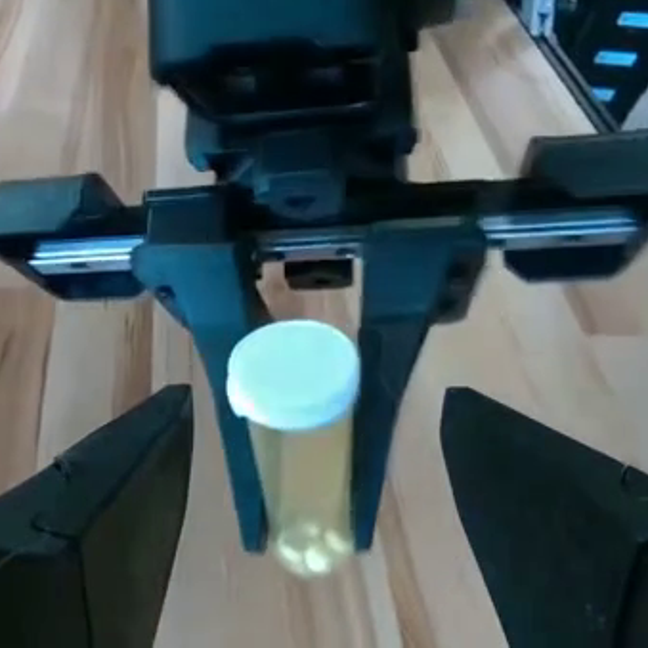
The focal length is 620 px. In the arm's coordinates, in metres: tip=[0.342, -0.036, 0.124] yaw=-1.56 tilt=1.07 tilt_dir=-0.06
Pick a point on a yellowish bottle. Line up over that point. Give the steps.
Yellowish bottle: at (293, 364)
Going straight down, the gripper lands at: (312, 466)
Offset right in the picture ≈ -0.006 m
Offset up in the picture ≈ 0.016 m
Picture right, in the arm's axes = (cos(yaw), sin(yaw)) = (cos(-1.56), sin(-1.56)) = (0.011, -1.000)
Picture up, in the arm's axes = (-sin(yaw), cos(yaw)) = (1.000, 0.011)
Move = offset right × picture right + offset up × picture up = -0.006 × (0.011, -1.000) + 0.016 × (1.000, 0.011) = (0.016, 0.006) m
New position = tip + move = (0.342, -0.036) + (0.016, 0.006) = (0.358, -0.030) m
Distance to move = √(0.016² + 0.006²) = 0.017 m
Lined up to begin with (within 0.02 m)? 0.017 < 0.02, so yes
